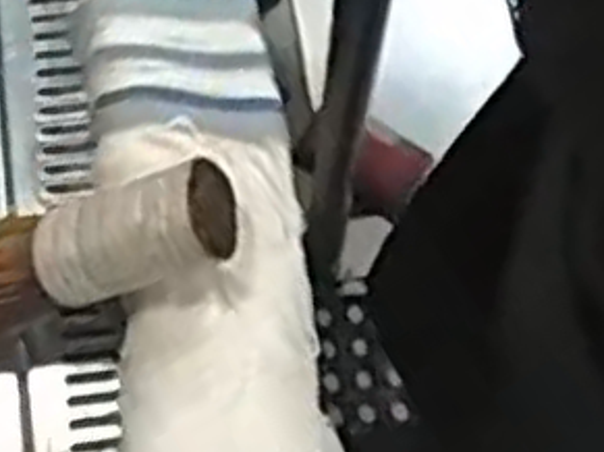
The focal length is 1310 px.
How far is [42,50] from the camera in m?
0.761

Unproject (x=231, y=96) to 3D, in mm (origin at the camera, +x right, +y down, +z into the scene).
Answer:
(-36, -67, 675)

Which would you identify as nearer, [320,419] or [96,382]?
[320,419]

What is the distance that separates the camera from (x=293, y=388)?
628mm

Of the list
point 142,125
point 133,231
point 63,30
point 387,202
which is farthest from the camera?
point 387,202

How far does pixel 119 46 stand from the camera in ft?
2.230

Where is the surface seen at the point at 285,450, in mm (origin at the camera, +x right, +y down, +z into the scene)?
(-8, 104, 618)

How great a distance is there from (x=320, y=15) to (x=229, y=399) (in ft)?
2.271

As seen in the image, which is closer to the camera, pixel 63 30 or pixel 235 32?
pixel 235 32

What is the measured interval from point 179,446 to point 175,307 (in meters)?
0.067

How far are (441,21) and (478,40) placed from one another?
38mm

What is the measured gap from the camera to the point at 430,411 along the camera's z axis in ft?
2.885

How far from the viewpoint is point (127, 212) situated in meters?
0.604

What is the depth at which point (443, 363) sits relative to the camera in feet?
2.865

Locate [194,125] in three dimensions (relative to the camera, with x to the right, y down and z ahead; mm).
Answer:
(-55, -51, 662)

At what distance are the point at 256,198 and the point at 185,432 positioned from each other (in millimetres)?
120

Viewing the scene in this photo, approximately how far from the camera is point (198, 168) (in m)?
0.604

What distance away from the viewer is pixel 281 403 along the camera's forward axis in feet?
2.051

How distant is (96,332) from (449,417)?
0.907 feet

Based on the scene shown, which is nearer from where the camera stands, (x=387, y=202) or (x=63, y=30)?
(x=63, y=30)

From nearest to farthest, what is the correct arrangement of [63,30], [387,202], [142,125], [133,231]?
[133,231] < [142,125] < [63,30] < [387,202]

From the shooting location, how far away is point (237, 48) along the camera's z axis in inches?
26.84
